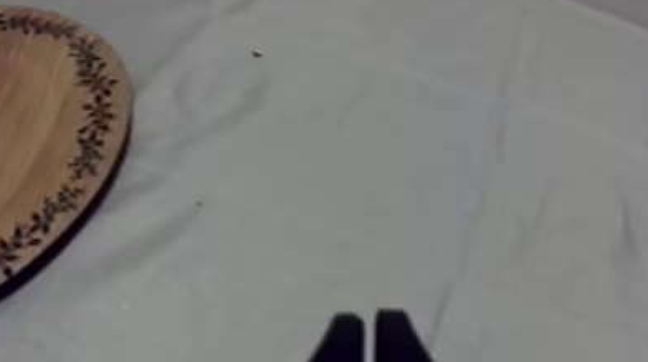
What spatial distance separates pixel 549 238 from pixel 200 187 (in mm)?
199

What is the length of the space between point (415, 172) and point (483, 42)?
0.548ft

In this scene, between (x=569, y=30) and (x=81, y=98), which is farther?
(x=569, y=30)

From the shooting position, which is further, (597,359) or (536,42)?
(536,42)

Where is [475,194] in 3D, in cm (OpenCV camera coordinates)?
(8.8, 0.8, 37.0)

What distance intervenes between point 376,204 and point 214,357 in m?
0.128

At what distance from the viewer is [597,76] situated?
1.572 ft

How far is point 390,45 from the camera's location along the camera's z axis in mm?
465

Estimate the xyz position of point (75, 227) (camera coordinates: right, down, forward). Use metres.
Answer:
(-0.127, 0.023, 0.308)

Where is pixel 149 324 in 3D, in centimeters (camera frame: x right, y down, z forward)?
(-8.1, 6.5, 28.2)

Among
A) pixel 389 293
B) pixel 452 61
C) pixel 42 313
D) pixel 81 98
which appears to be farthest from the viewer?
pixel 452 61

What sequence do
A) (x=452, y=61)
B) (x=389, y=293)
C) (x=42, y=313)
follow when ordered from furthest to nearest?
(x=452, y=61)
(x=389, y=293)
(x=42, y=313)

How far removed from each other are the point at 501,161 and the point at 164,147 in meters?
0.205

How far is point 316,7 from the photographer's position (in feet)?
1.600

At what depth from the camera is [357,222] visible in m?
0.344

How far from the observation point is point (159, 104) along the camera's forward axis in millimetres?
388

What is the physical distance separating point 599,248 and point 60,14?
39.6 cm

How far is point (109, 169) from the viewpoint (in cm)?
33.2

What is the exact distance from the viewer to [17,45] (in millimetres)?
397

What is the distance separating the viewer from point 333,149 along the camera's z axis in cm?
38.1

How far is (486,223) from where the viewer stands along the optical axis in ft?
1.165

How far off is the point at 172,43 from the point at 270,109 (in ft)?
0.312
